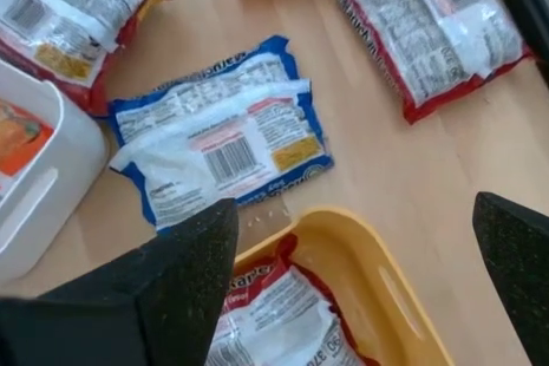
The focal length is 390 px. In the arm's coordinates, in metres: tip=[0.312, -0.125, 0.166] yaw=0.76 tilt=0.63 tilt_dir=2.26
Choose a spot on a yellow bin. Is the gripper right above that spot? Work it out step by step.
Yellow bin: pixel (340, 252)
Where the gripper would land: (319, 242)
Gap right in the picture ~ 0.015 m
Gap up in the picture ~ -0.006 m
Picture right, in the arm's axes = (cos(yaw), sin(yaw)) = (cos(0.76), sin(0.76)) = (0.725, 0.689)
Picture up, in the arm's axes = (-sin(yaw), cos(yaw)) = (-0.689, 0.725)
Move = gap right * picture right + gap up * picture up = 0.015 * (0.725, 0.689) + (-0.006) * (-0.689, 0.725) = (0.015, 0.006) m
Target = tip + move = (0.312, -0.125) + (0.015, 0.006) = (0.327, -0.119) m
Distance to move = sqrt(0.015**2 + 0.006**2) = 0.016 m
Lined up (within 0.02 m)? 0.016 < 0.02, so yes
